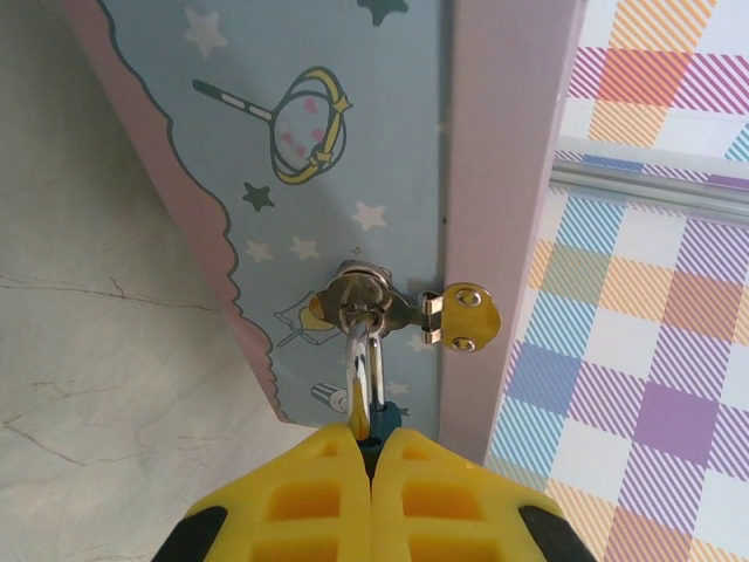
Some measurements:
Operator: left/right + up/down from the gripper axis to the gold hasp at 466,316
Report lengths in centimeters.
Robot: 2.0 cm right; 2.4 cm up
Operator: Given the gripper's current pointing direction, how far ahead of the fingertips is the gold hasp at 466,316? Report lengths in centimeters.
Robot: 1.5 cm
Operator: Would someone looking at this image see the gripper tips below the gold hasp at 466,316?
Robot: yes
